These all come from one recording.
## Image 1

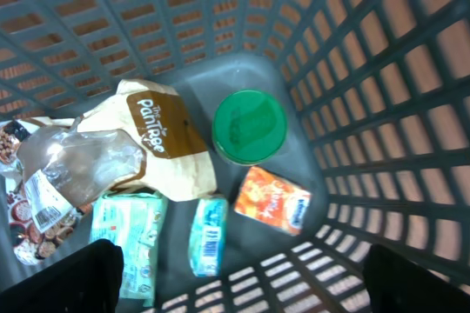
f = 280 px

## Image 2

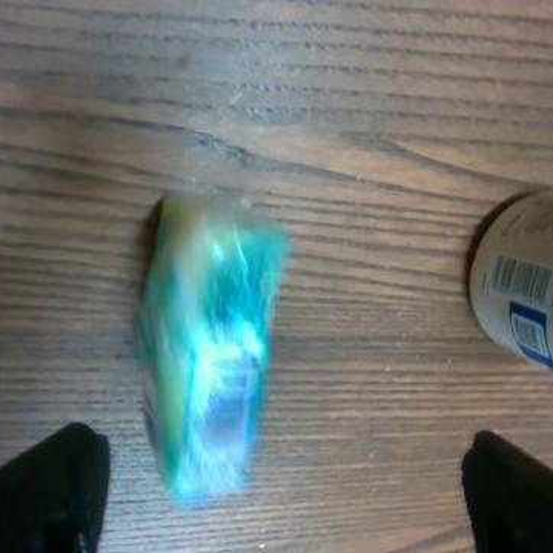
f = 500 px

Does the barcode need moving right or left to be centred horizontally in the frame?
left
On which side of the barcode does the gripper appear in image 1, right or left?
right
